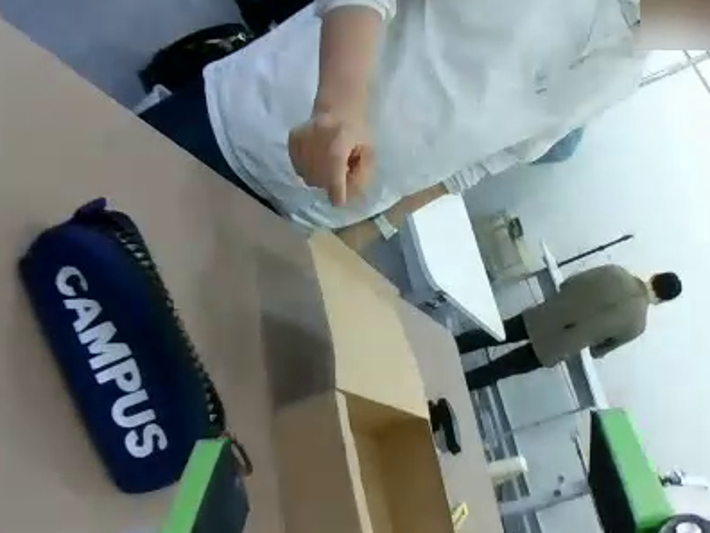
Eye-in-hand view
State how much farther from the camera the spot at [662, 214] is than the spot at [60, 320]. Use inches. around 150.6 in
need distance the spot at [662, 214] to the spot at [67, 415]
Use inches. around 178.6 in
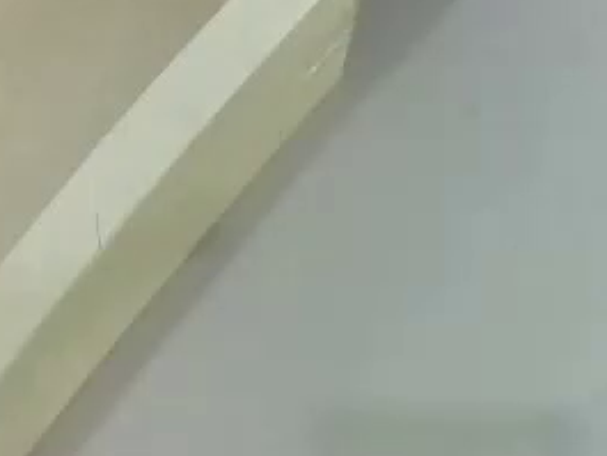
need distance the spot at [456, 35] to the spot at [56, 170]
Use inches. around 5.7 in
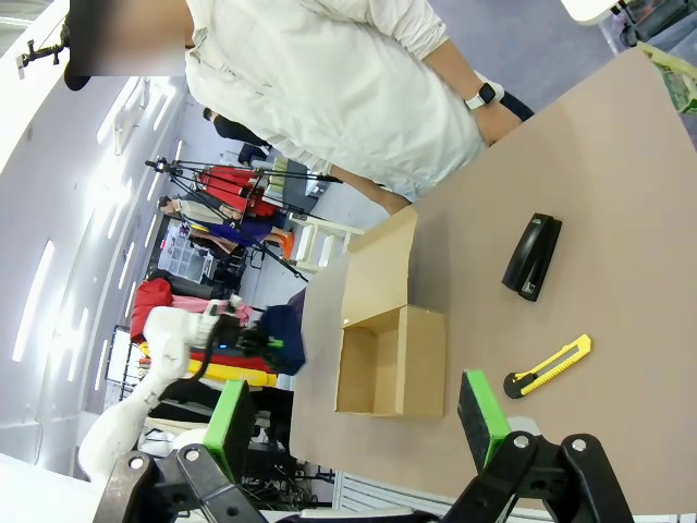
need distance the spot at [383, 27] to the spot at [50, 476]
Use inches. around 78.8 in
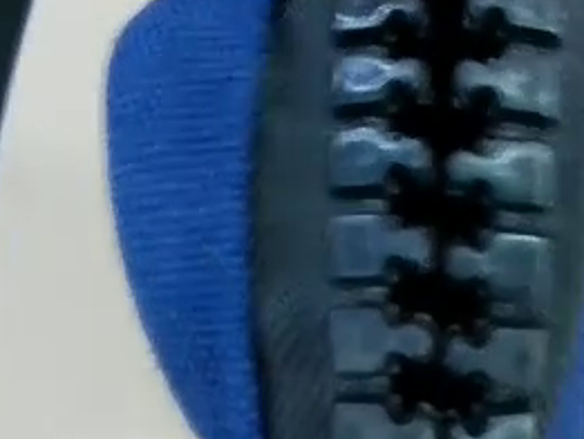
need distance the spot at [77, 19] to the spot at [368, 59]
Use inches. around 13.5 in
